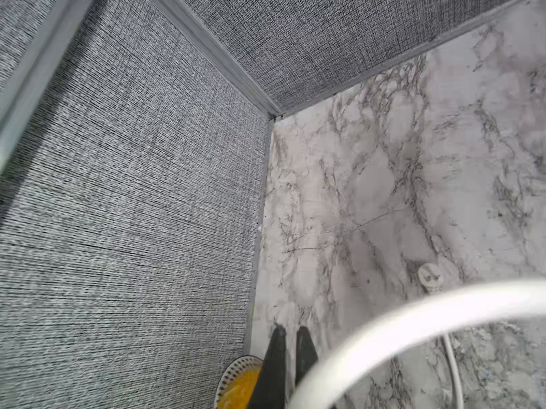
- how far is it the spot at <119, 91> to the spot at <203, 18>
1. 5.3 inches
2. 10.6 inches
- 2
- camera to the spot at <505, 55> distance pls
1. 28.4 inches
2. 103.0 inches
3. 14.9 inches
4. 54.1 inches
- 3
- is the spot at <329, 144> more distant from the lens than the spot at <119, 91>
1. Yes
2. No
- 1
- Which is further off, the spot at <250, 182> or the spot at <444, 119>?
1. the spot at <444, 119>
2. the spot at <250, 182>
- 2
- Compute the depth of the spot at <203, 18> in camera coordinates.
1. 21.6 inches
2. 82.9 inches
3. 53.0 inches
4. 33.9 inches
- 1
